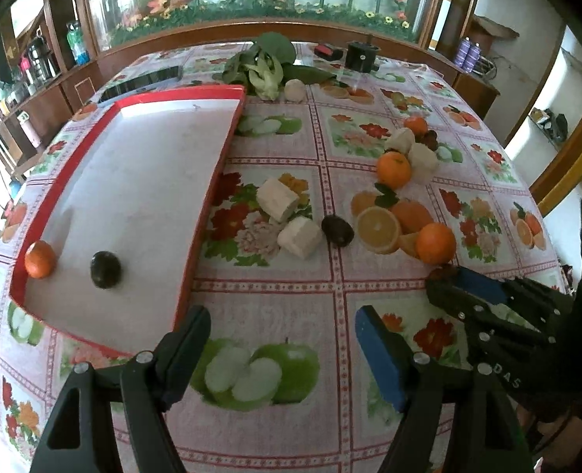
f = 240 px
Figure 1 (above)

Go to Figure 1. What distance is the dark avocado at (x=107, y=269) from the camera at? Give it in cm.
13.4
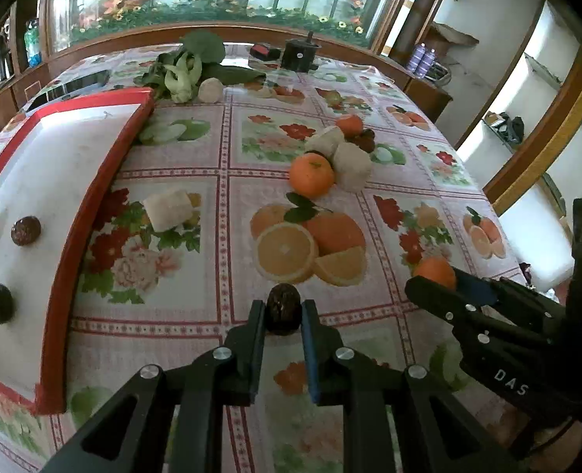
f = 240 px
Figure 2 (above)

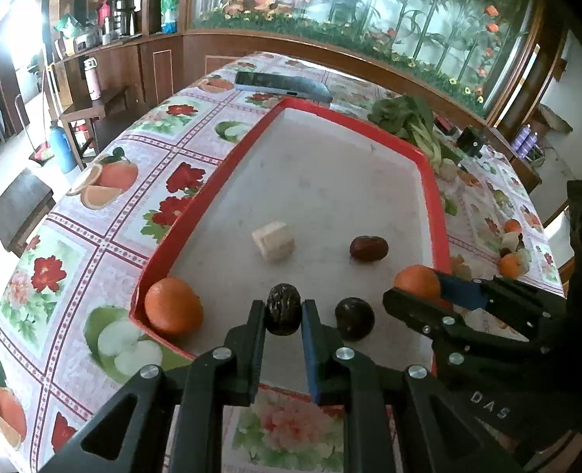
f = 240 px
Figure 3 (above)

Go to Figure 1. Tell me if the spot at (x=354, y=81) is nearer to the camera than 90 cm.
yes
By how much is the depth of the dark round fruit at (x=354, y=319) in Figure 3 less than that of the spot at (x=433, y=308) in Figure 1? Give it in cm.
2.8
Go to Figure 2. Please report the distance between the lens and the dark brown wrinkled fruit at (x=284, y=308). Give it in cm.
11.0
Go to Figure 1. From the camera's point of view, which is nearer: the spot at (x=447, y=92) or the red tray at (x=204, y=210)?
red tray at (x=204, y=210)
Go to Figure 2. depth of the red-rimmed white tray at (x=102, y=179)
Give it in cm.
12.8
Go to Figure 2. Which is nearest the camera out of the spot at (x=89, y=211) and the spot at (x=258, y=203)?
spot at (x=89, y=211)
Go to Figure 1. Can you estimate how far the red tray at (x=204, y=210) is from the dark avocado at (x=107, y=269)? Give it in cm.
8.7
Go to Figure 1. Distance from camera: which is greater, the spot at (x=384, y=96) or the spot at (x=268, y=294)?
spot at (x=384, y=96)
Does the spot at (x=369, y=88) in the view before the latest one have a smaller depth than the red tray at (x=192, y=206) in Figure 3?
no
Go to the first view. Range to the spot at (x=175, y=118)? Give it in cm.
25.5
